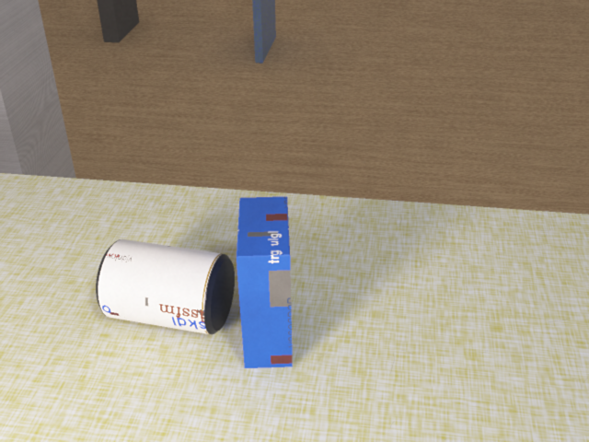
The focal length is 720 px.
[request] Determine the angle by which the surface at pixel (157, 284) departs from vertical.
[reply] 41 deg
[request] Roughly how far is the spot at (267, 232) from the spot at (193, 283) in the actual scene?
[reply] 8.8 centimeters
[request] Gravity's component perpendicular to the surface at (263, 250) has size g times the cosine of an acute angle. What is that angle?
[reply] 0 deg
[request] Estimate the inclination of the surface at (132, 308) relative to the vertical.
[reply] 2 deg
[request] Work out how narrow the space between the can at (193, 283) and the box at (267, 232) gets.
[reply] 1.0 centimeters
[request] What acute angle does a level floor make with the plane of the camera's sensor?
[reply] 56 deg
